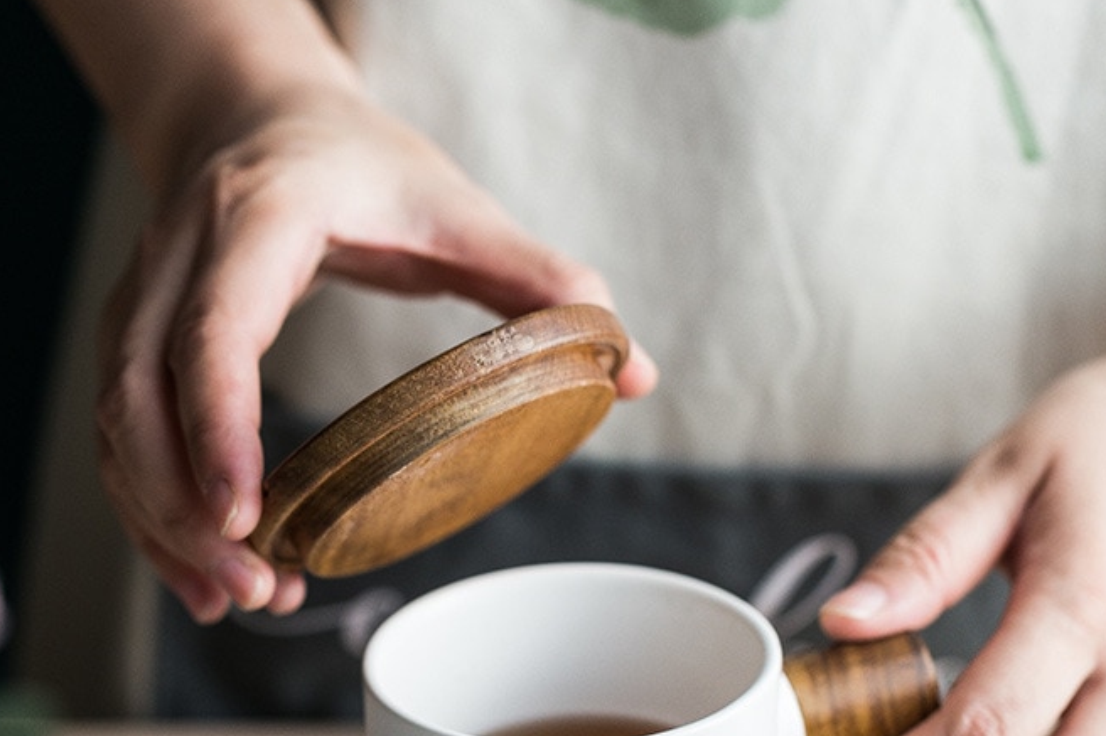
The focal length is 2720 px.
the wooden lid distance from lens: 21.2 in
longest side of the wooden lid: 3.4 in
